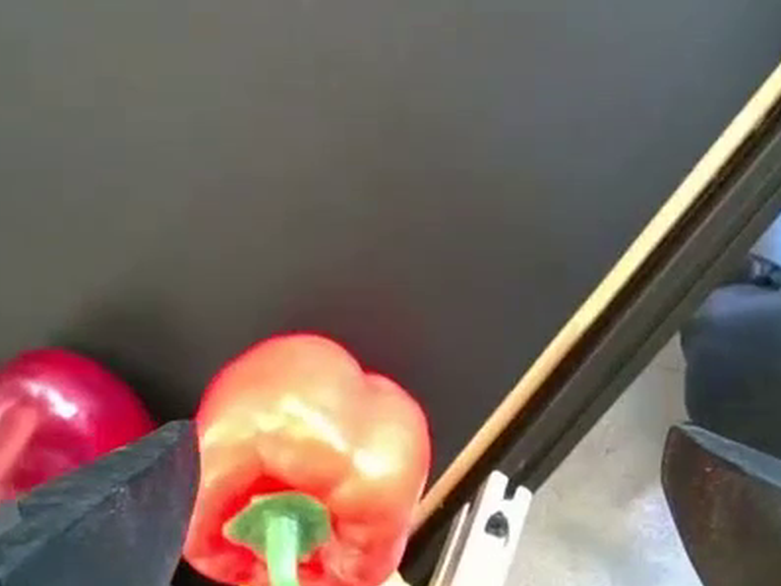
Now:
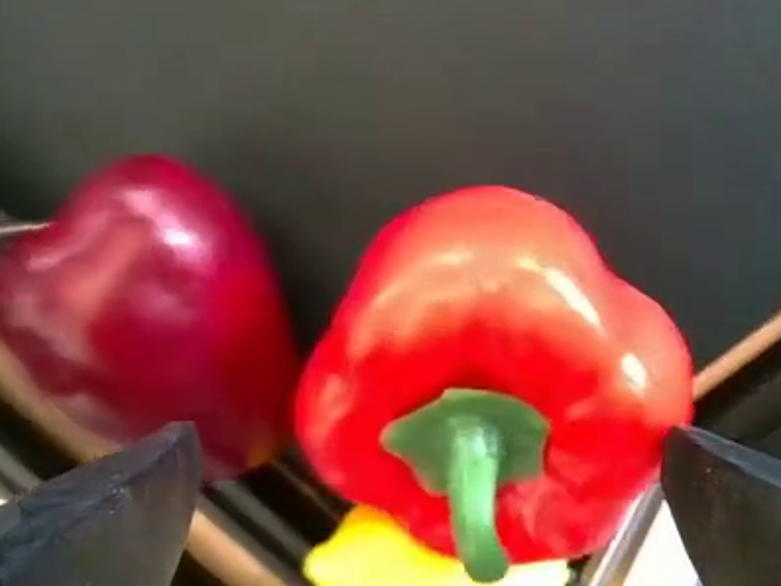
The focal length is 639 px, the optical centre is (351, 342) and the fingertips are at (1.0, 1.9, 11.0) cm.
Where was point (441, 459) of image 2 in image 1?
[263, 542]
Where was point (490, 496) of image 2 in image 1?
[294, 561]
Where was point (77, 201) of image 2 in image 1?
out of view
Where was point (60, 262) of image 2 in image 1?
out of view
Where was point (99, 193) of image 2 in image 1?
[4, 387]
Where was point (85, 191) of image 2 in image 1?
out of view
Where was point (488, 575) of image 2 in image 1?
out of view
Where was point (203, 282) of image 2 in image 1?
[86, 441]
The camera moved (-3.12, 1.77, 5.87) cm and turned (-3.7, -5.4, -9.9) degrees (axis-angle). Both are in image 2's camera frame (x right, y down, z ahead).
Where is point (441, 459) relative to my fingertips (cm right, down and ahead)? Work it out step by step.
In image 1: (263, 542)
Lens distortion: small
Without the rotation = (263, 542) rotated by (3.7, 5.4, 9.9) degrees = (296, 483)
Parallax in x = 296 − 441 = -145 px
Pixels from centre = 296 − 351 = -55 px
Depth = (focal length × move right − pixels from centre × move ahead) ÷ parallax = (639 × (-3.12) − (-55) × 5.87) ÷ (-145) = (-1993.68 − (-322.85)) ÷ (-145) = -1670.83 ÷ (-145) = 11.5 cm
Right of the camera = (x − centre x) × depth ÷ focal length = (441 − 351) × 11.5 ÷ 639 = 1.6 cm
Down from the camera = (y − centre y) × depth ÷ focal length = (459 − 342) × 11.5 ÷ 639 = 2.1 cm
From the fingertips = (right, down, depth) − fingertips = (1.6, 2.1, 11.5) − (1.0, 1.9, 11.0) = (0.6, 0.2, 0.5) cm
Would closing now pinch that exact spot? yes
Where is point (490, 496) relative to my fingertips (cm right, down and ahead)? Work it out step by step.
In image 1: (294, 561)
Lens distortion: small
Without the rotation = (294, 561) rotated by (3.7, 5.4, 9.9) degrees = (322, 507)
Parallax in x = 322 − 490 = -168 px
Pixels from centre = 322 − 351 = -29 px
Depth = (focal length × move right − pixels from centre × move ahead) ÷ parallax = (639 × (-3.12) − (-29) × 5.87) ÷ (-168) = (-1993.68 − (-170.23)) ÷ (-168) = -1823.45 ÷ (-168) = 10.9 cm
Right of the camera = (x − centre x) × depth ÷ focal length = (490 − 351) × 10.9 ÷ 639 = 2.4 cm
Down from the camera = (y − centre y) × depth ÷ focal length = (496 − 342) × 10.9 ÷ 639 = 2.6 cm
From the fingertips = (right, down, depth) − fingertips = (2.4, 2.6, 10.9) − (1.0, 1.9, 11.0) = (1.4, 0.7, -0.1) cm
Would closing now pinch that exact spot? yes
